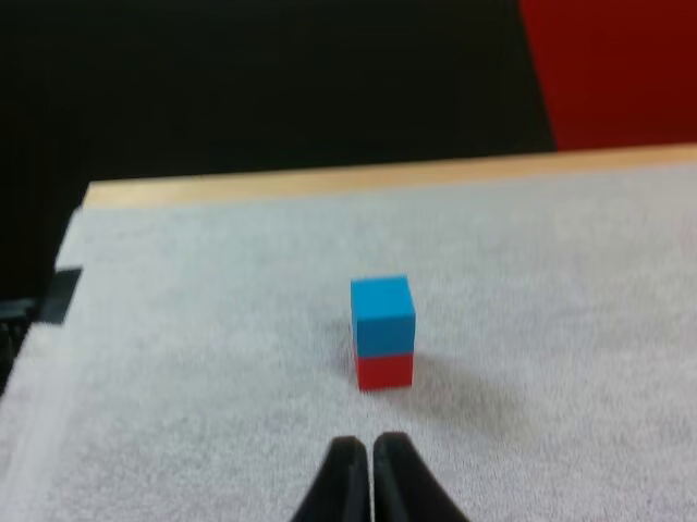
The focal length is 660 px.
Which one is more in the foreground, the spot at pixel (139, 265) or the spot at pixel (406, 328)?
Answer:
the spot at pixel (406, 328)
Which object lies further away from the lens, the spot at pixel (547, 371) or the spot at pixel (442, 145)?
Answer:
the spot at pixel (442, 145)
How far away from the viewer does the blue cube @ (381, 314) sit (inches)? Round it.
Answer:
17 inches
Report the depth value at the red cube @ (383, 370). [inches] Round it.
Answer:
18 inches
